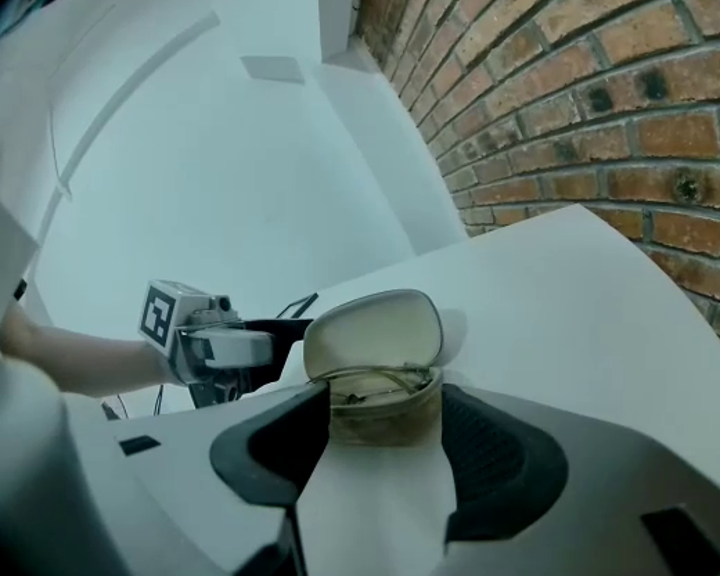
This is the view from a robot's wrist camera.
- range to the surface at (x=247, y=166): 66.1 cm
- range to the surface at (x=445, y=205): 63.1 cm
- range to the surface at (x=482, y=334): 17.1 cm
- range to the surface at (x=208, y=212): 69.4 cm
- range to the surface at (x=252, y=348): 15.8 cm
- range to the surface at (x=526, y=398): 10.2 cm
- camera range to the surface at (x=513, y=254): 24.1 cm
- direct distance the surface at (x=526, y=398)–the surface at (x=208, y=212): 98.0 cm
